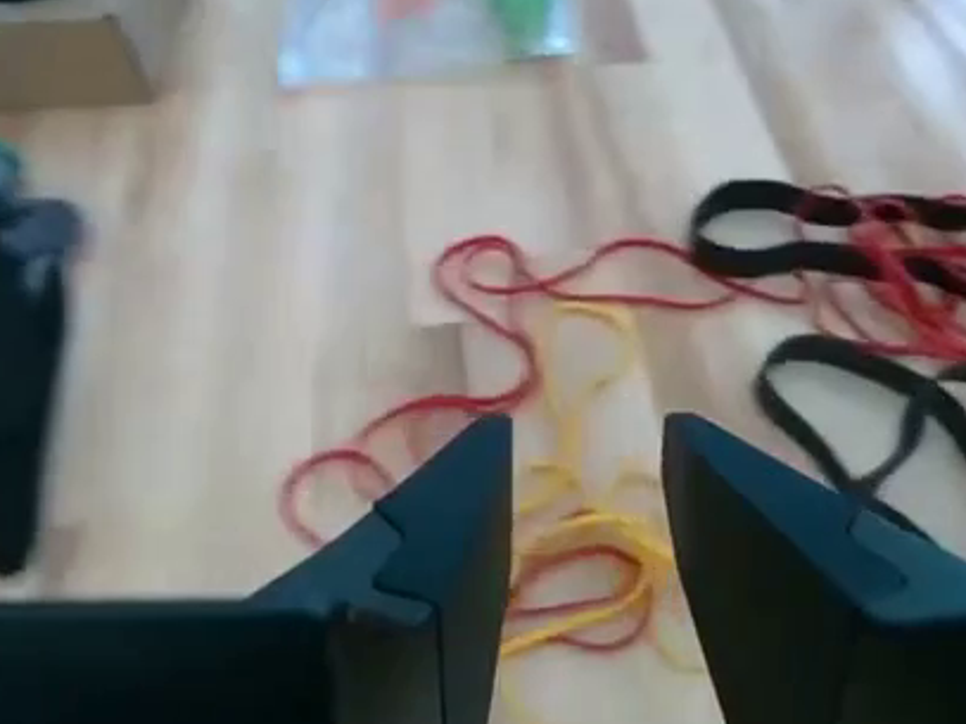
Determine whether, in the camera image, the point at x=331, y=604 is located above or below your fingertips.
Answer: Below
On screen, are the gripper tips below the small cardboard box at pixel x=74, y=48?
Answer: Yes
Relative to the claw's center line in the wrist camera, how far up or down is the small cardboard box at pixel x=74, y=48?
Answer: 53 mm up
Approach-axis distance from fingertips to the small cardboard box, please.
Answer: Approximately 290 mm
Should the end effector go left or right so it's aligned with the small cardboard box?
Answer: Left
